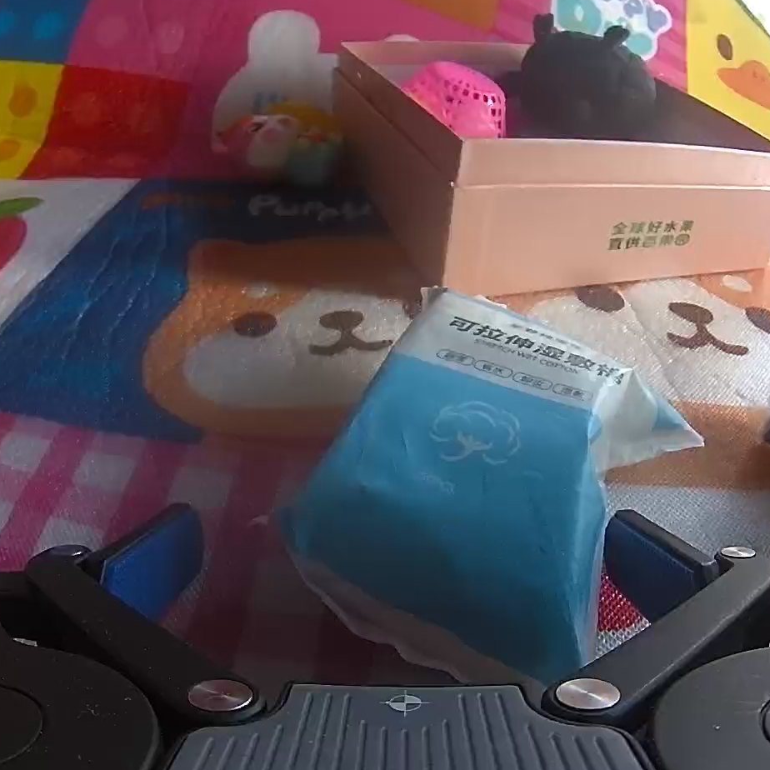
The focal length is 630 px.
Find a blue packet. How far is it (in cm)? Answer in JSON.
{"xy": [449, 526], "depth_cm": 10.8}
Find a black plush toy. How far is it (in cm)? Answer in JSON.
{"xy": [578, 86], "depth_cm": 32.4}
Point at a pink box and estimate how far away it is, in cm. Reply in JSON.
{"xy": [486, 217], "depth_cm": 22.6}
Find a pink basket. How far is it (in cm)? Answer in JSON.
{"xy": [453, 93], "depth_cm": 31.0}
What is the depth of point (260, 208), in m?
0.306
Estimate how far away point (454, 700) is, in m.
0.061
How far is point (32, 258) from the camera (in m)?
0.257
